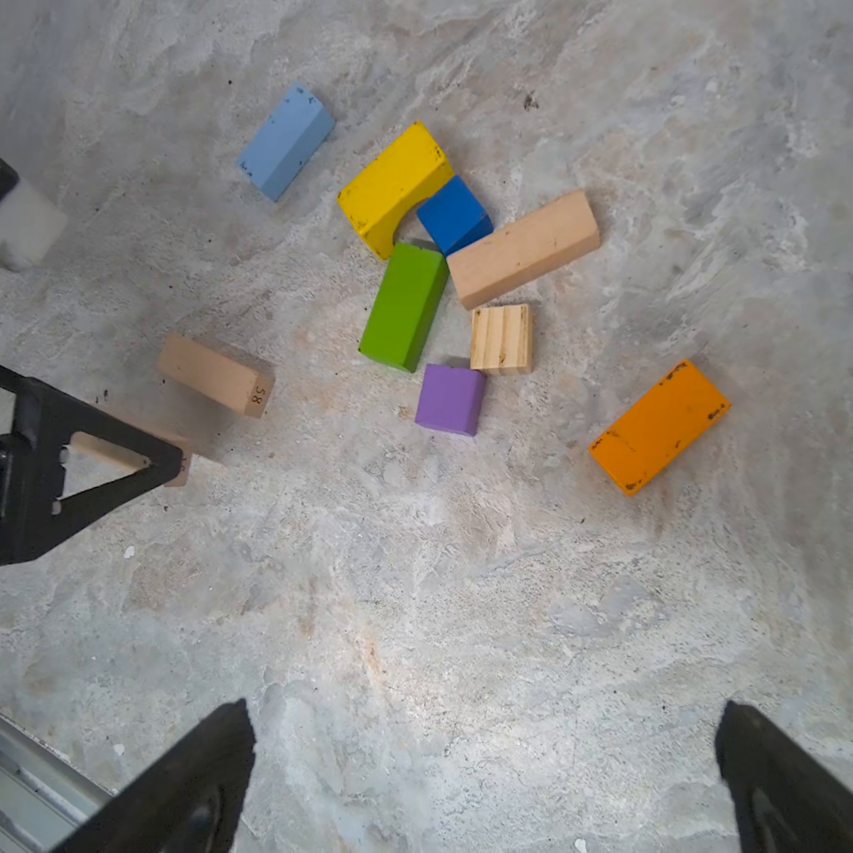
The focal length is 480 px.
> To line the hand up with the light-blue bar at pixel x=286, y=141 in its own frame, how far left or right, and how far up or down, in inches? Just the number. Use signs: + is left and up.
(4.5, 4.7)
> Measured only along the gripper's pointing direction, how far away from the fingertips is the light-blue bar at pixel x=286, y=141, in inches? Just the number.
11.0
